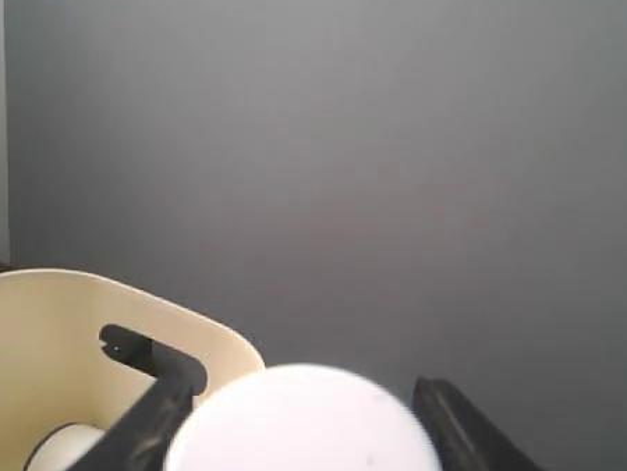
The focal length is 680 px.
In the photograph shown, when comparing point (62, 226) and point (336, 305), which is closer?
point (336, 305)

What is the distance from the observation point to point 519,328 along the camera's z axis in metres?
0.70

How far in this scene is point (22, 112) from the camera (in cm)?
98.4

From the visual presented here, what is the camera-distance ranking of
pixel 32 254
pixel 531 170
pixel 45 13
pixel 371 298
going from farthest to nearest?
pixel 32 254 → pixel 45 13 → pixel 371 298 → pixel 531 170

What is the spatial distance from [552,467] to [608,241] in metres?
0.26

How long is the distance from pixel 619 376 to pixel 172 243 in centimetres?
55.8

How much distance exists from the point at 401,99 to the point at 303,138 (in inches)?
4.98

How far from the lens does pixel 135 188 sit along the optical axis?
92.1 centimetres

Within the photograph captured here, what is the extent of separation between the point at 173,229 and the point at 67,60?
0.26 m

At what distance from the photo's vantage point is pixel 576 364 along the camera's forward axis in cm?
68.1

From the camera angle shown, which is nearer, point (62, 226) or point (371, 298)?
point (371, 298)

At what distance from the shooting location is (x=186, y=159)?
86.2cm

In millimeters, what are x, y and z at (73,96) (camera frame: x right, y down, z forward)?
(-323, -186, 928)

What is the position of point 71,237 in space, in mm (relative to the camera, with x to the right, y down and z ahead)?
(-357, 3, 1016)

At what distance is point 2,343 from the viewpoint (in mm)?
400

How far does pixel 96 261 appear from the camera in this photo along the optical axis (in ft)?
3.30

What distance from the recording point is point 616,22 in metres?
0.59

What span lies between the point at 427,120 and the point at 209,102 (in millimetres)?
273

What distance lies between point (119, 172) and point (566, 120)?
1.886ft

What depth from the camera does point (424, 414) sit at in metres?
0.11

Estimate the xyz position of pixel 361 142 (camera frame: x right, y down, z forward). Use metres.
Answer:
(0.051, -0.099, 0.733)

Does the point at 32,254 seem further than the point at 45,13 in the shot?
Yes

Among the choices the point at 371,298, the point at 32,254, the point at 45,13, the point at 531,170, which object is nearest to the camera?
the point at 531,170
